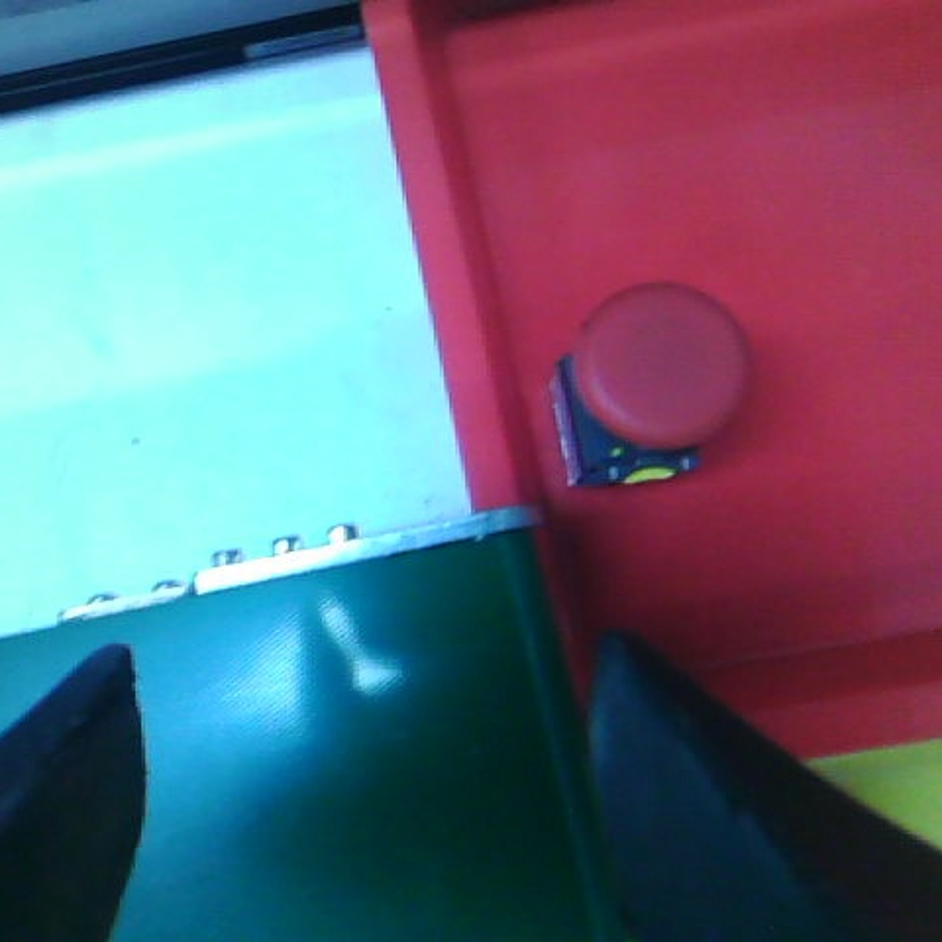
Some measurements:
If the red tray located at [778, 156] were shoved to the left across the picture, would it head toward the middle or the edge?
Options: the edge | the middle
the middle

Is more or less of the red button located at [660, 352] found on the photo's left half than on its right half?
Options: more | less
less

